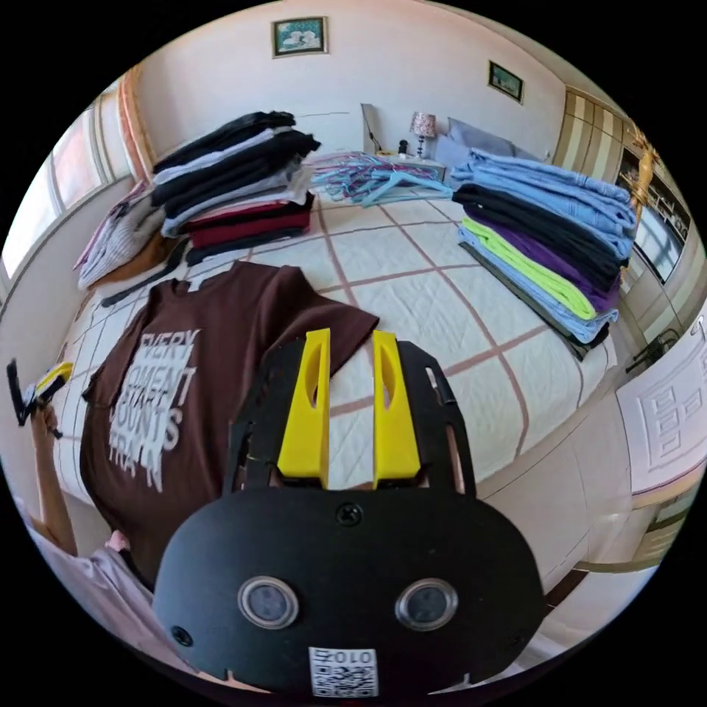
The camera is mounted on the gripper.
Say the depth of the shirt @ 170,383.
A: 15 cm
B: 24 cm
C: 5 cm
D: 9 cm
=> B
Camera-to-spot at pixel 366,375 range?
A: 25 cm
B: 12 cm
=> A
What distance separates the spot at pixel 471,361 from the shirt @ 170,383?
A: 20 cm
B: 4 cm
C: 44 cm
D: 9 cm
=> C
